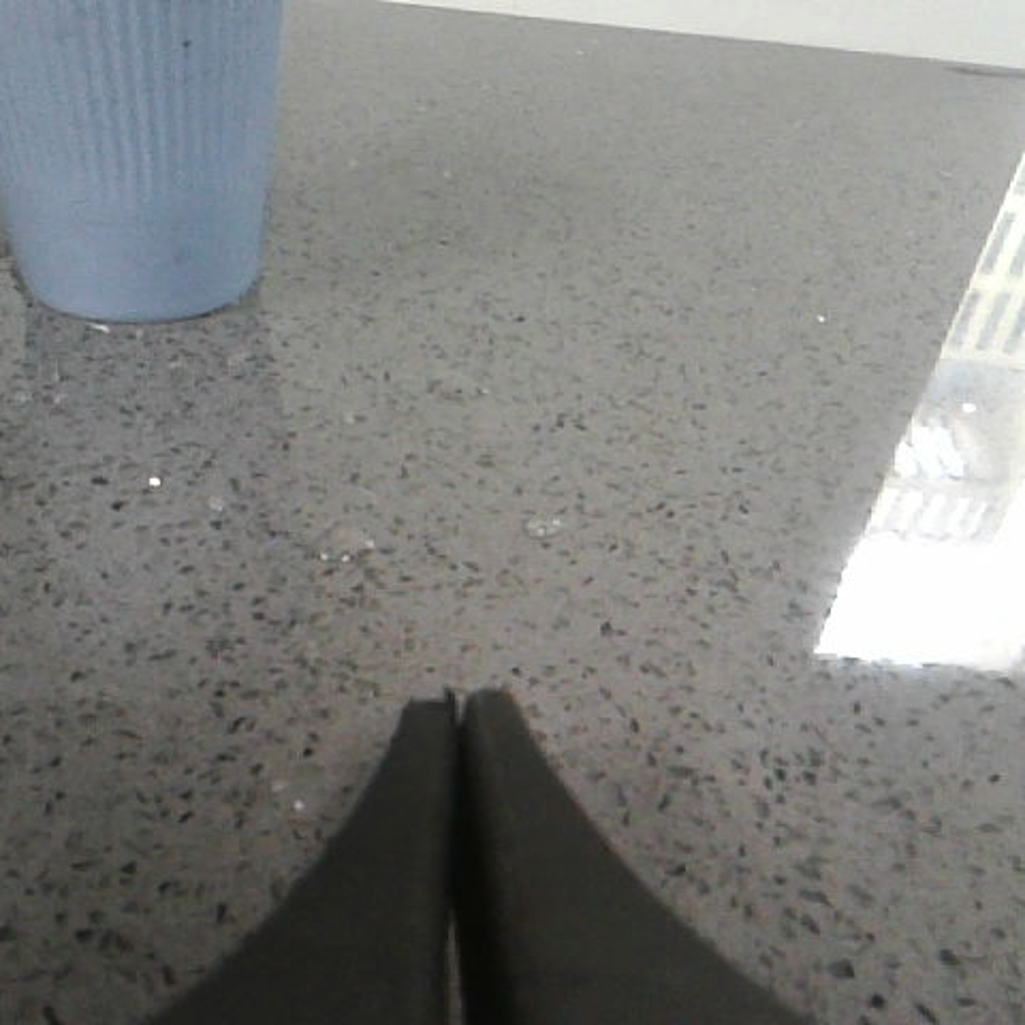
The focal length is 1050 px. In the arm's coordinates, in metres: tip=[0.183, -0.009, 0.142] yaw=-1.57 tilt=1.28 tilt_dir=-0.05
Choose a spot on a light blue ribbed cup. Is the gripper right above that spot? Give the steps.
Light blue ribbed cup: at (109, 139)
Where the gripper would land: (443, 960)
Error right in the image ≈ -0.076 m
Error up in the image ≈ 0.144 m
Image right, in the arm's axes = (cos(yaw), sin(yaw)) = (cos(-1.57), sin(-1.57)) = (0.001, -1.000)
Image up, in the arm's axes = (-sin(yaw), cos(yaw)) = (1.000, 0.001)
Move = error right * image right + error up * image up = -0.076 * (0.001, -1.000) + 0.144 * (1.000, 0.001) = (0.144, 0.076) m
Goal = tip + move = (0.183, -0.009) + (0.144, 0.076) = (0.327, 0.067) m
Length of the move = sqrt(0.144^2 + 0.076^2) = 0.163 m
Lined up (within 0.02 m)? 0.163 >= 0.02, so no
